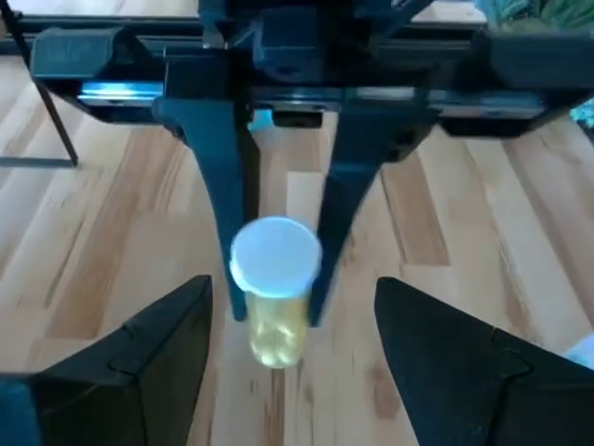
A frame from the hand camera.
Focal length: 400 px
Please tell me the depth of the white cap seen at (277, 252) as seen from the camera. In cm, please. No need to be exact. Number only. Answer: 11
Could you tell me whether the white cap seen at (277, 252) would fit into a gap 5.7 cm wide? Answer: yes
